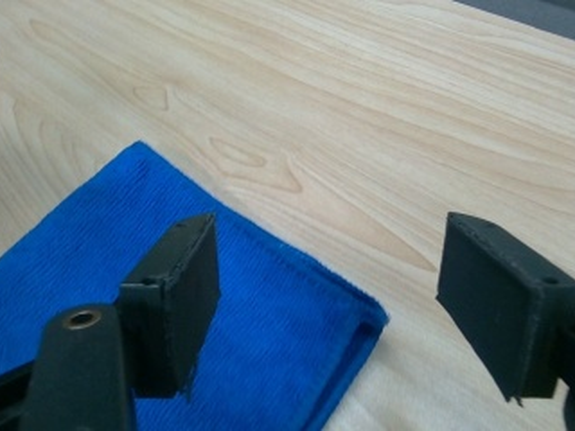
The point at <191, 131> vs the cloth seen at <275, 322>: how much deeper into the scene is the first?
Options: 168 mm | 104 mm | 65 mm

65 mm

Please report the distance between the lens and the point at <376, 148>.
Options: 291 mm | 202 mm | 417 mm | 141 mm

202 mm

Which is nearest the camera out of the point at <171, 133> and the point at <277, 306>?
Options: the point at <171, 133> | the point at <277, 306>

the point at <277, 306>

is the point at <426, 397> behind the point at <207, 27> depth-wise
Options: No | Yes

No

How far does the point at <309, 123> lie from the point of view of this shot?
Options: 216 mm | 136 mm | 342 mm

216 mm

